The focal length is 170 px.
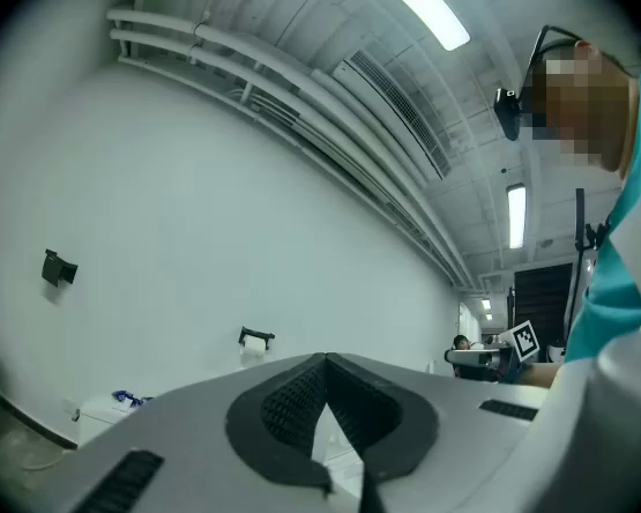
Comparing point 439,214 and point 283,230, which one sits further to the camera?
point 439,214

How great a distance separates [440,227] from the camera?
1.784 meters

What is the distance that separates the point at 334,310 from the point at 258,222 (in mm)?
810

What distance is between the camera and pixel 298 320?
3.487 feet

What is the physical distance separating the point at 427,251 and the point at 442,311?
4.356 ft

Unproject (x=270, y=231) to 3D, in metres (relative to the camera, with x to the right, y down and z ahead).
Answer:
(-0.318, -0.161, 1.094)

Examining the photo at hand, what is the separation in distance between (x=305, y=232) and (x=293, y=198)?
275 mm

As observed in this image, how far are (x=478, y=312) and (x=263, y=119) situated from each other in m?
6.647

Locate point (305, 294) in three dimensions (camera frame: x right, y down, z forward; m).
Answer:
(-0.101, 0.250, 1.138)

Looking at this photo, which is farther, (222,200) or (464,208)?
(464,208)

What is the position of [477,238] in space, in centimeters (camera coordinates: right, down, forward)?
(247.0, -32.6, 219.1)

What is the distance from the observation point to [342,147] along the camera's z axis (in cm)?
126.0

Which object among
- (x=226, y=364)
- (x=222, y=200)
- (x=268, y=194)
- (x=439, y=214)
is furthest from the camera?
(x=439, y=214)

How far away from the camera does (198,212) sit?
0.849m

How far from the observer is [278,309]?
1.006 m

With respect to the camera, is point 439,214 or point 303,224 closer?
point 303,224

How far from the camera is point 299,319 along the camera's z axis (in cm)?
106.7

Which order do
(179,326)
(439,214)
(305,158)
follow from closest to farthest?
(179,326) → (305,158) → (439,214)

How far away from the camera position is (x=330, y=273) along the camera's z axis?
1305mm

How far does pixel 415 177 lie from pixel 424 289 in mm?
1618

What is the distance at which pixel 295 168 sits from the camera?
4.361ft

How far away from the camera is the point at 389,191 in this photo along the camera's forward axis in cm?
154.3

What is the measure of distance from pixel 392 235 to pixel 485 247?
1.939 metres
